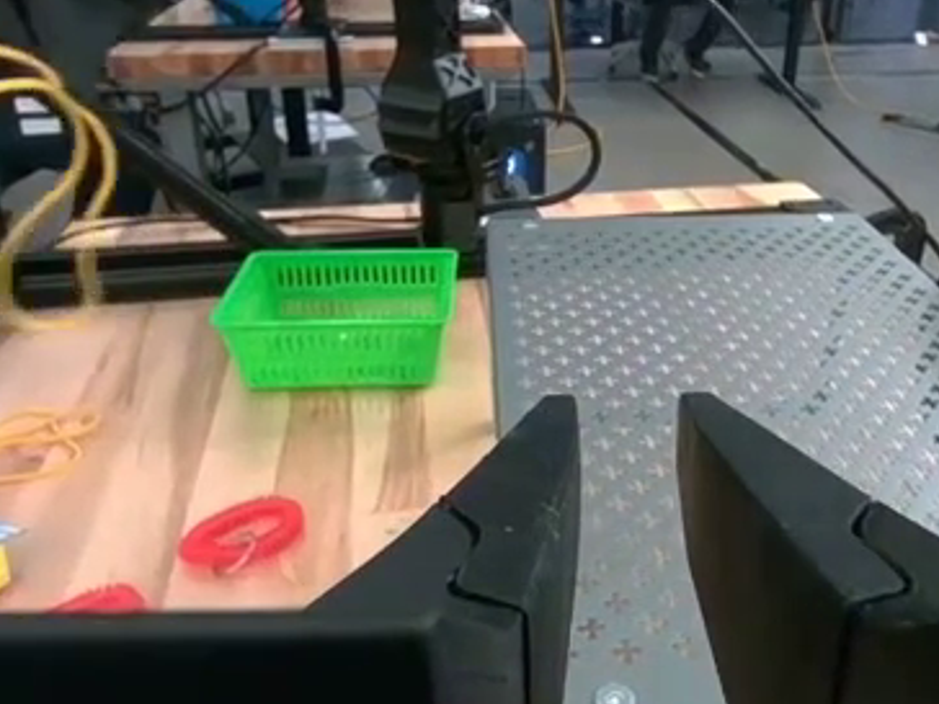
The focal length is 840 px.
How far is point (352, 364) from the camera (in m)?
0.545
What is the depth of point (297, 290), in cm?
62.8
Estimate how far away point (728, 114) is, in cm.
432.8
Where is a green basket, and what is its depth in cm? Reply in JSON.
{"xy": [367, 328], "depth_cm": 53.2}
